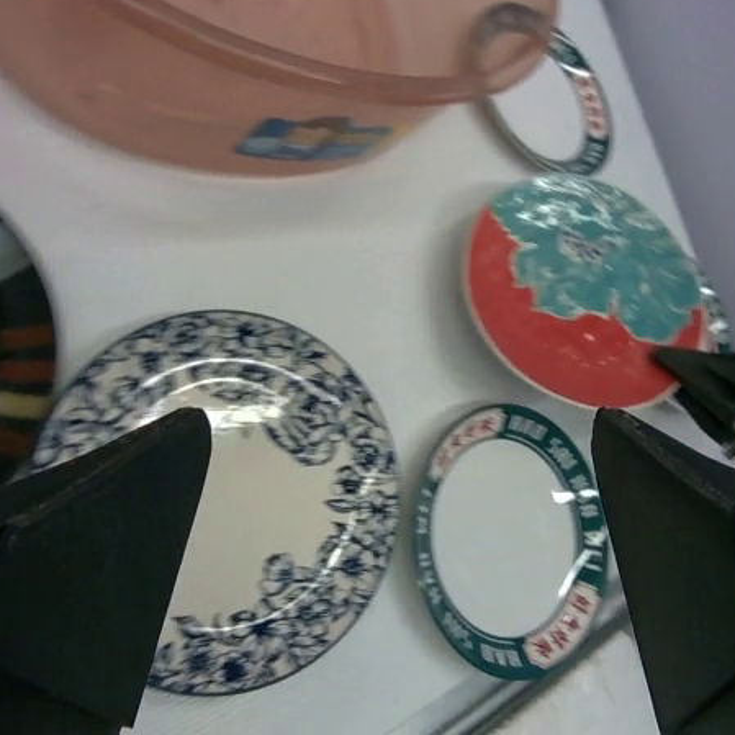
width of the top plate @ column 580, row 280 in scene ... 0.196m
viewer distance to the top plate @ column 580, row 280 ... 0.551m
